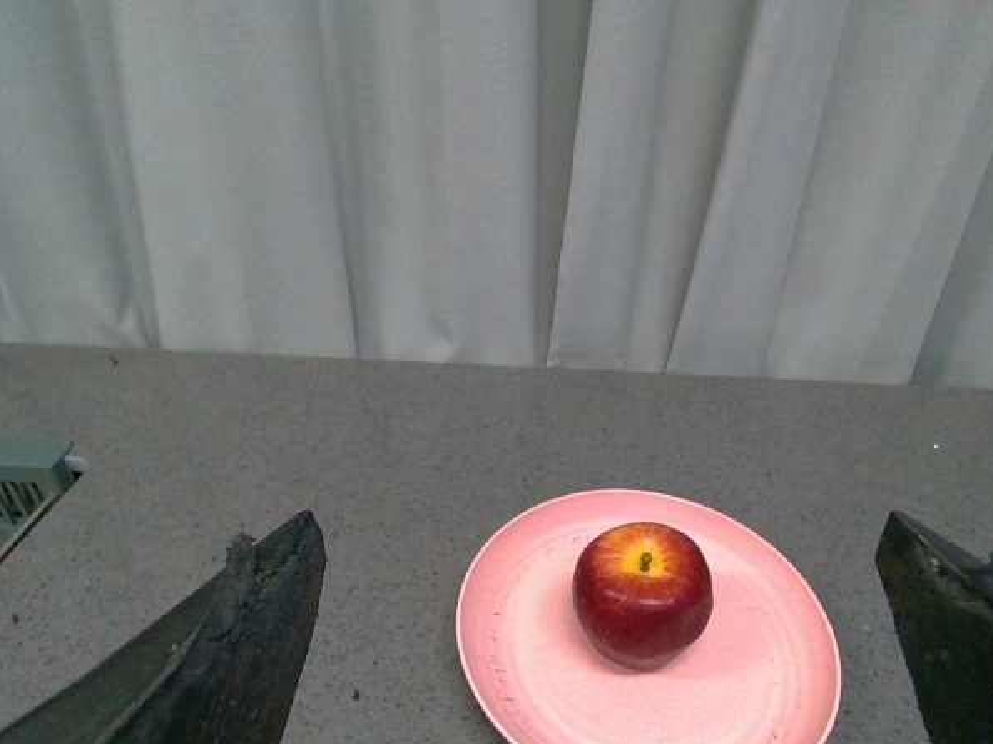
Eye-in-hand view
[request] How much more must the gripper move forward for its fingers to be level with the plate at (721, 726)?
[reply] Around 15.2 centimetres.
[request] lateral offset of the plate from the gripper fingers?
[reply] Right: 9.5 centimetres.
[request] What is the current distance between the fingertips and the apple?
[reply] Around 27.9 centimetres.
